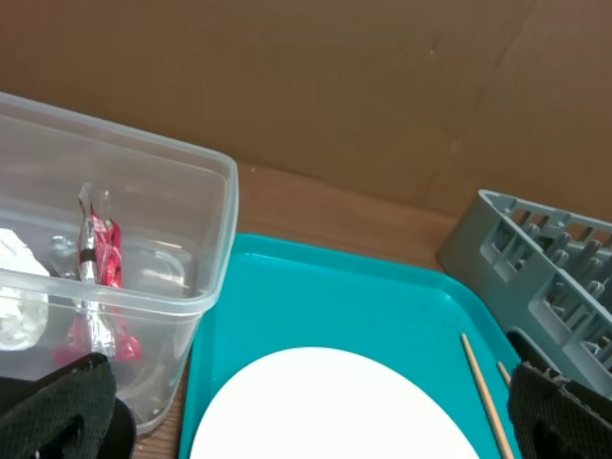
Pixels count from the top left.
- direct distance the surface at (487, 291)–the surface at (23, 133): 455 mm
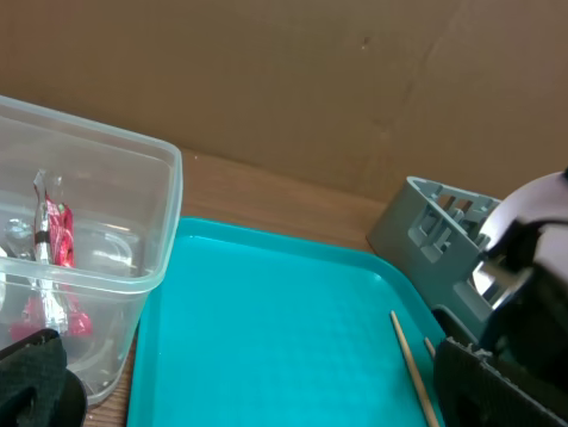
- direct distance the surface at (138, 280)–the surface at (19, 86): 486 mm
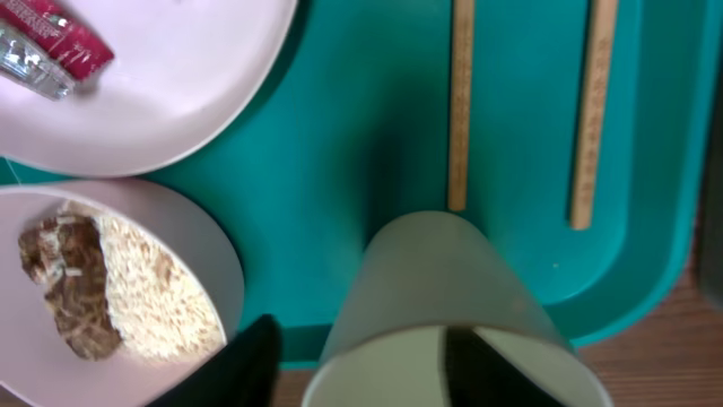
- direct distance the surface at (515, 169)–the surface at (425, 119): 42 mm
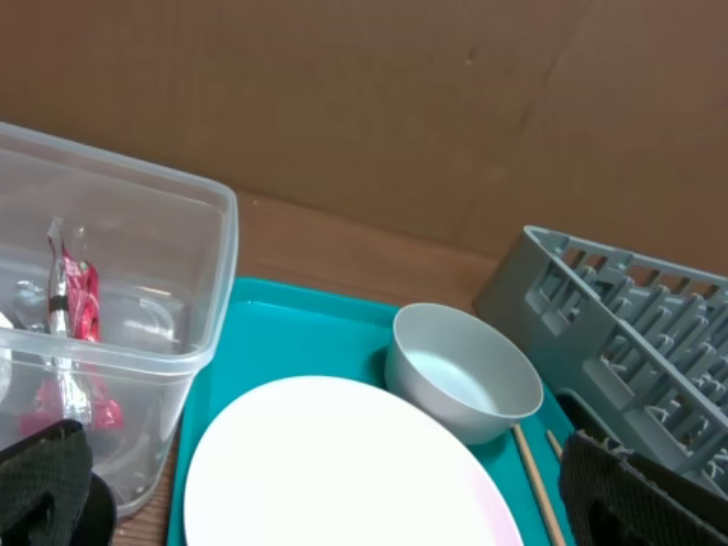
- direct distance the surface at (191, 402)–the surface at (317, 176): 373 mm
